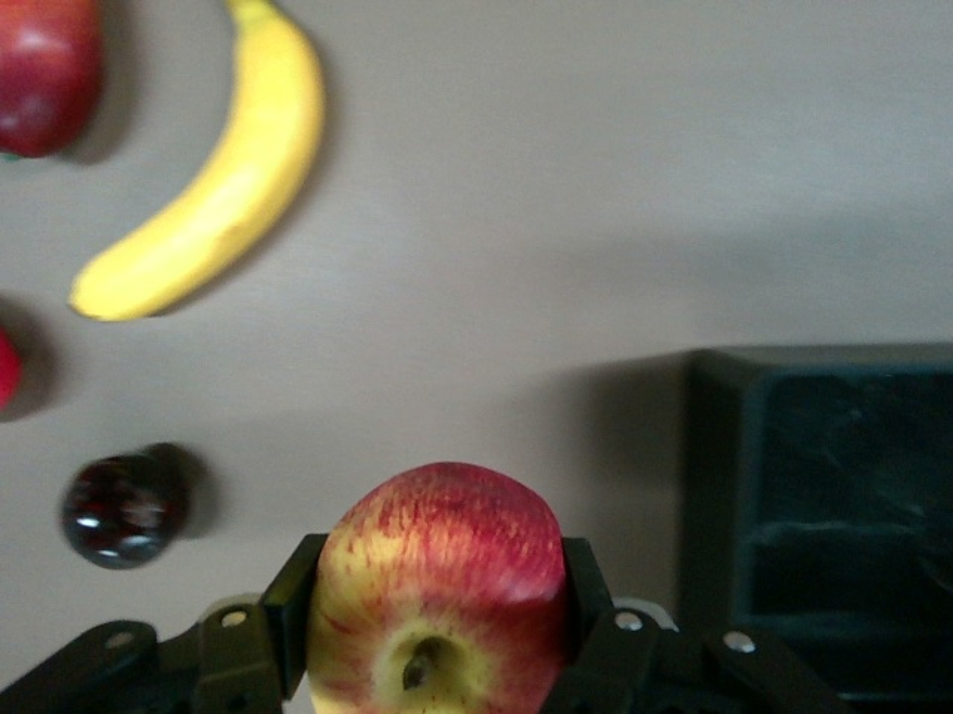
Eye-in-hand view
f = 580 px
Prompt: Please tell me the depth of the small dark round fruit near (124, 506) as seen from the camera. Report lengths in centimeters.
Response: 29.4 centimeters, roughly.

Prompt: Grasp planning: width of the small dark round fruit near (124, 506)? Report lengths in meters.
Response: My estimate is 0.060 meters.

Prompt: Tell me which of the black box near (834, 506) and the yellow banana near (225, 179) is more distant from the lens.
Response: The black box lies farther out.

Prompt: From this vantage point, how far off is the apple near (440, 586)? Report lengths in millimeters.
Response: It's about 124 millimeters away.

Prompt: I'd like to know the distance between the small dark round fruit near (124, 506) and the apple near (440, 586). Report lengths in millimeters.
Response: Somewhere around 245 millimeters.

